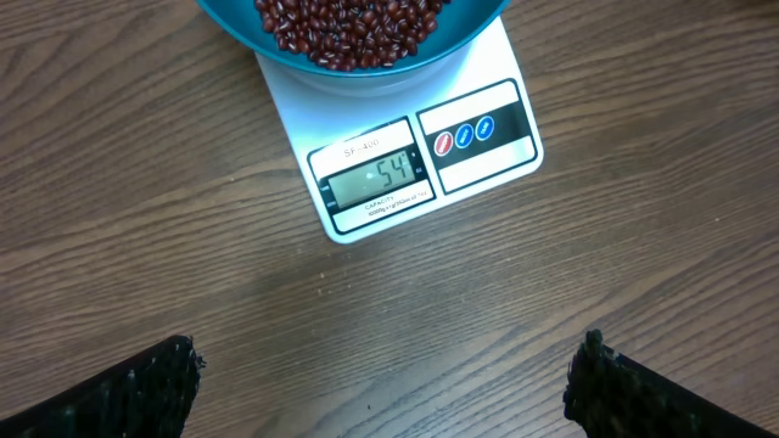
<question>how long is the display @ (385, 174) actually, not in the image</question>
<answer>0.051 m.</answer>
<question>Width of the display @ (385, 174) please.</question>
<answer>0.021 m.</answer>
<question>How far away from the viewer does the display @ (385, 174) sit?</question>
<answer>0.250 m.</answer>
